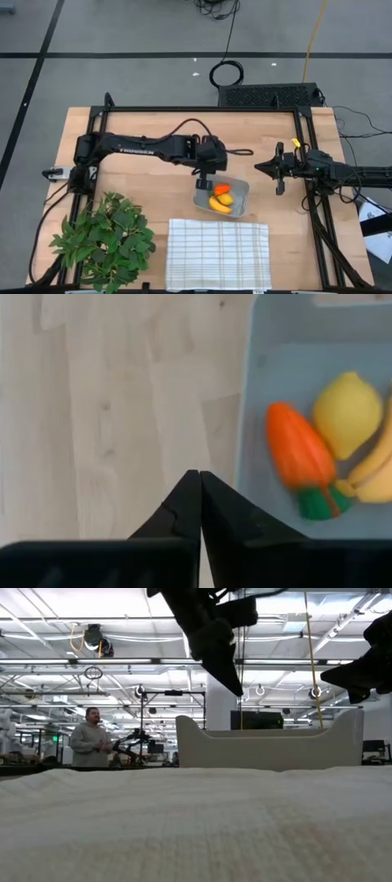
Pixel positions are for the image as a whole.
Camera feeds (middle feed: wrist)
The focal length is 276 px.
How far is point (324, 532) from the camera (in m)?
0.210
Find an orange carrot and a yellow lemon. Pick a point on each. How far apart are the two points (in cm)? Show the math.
Orange carrot: pixel (301, 455), depth ~ 19.4 cm
Yellow lemon: pixel (346, 412), depth ~ 18.4 cm
Difference across the image ~ 3.9 cm
Depth difference = 19.4 - 18.4 = 1.0 cm
Total distance = sqrt(difference across the image**2 + depth difference**2) = sqrt(3.9**2 + 1.0**2) = 4.0 cm
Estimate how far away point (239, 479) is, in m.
0.232
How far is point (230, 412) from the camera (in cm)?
24.5
